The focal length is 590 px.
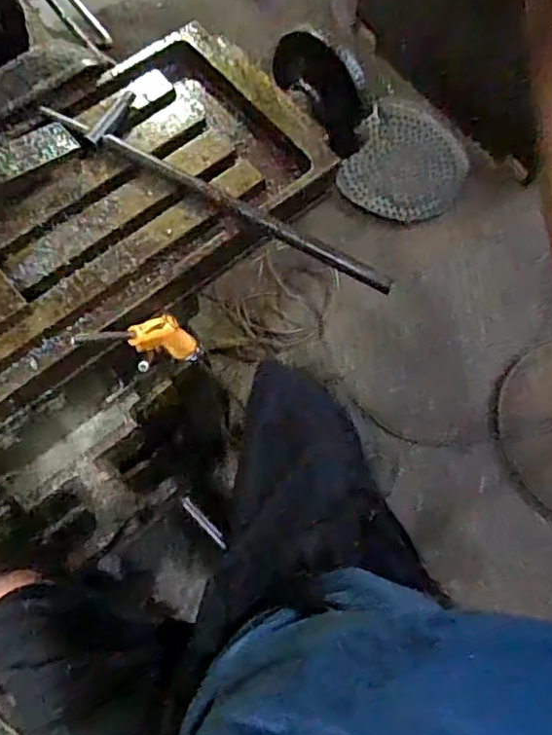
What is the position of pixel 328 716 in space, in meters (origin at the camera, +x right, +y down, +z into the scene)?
(0.029, 0.193, 0.331)

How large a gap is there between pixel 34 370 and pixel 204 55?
38.4 cm

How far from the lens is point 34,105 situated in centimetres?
58.4

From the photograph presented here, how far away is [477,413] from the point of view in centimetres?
153.1

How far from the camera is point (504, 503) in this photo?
1.423 metres

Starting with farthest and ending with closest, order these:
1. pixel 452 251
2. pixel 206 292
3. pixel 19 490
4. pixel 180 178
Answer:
pixel 452 251 → pixel 206 292 → pixel 19 490 → pixel 180 178

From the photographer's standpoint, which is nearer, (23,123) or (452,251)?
(23,123)

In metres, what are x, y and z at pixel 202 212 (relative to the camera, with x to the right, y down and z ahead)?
(-0.071, -0.149, 0.564)

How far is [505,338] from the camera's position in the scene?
4.807 feet

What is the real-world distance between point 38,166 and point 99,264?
0.332 feet

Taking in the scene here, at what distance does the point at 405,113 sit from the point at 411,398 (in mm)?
812

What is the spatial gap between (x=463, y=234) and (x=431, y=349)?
12.07 inches

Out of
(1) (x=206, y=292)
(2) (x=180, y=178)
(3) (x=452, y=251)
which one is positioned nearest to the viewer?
(2) (x=180, y=178)

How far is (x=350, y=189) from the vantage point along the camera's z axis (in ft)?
5.493

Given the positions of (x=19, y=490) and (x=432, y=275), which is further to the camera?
(x=432, y=275)

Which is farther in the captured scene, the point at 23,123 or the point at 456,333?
the point at 456,333

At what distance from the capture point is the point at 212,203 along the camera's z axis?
563mm

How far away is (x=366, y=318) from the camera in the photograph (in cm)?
166.1

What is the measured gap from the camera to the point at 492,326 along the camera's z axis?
1.492m

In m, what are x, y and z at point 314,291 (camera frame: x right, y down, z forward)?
(0.098, -0.196, 1.524)

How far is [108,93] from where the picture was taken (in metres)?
0.602

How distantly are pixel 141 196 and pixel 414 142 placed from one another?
1.349 meters

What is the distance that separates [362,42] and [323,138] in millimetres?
1408
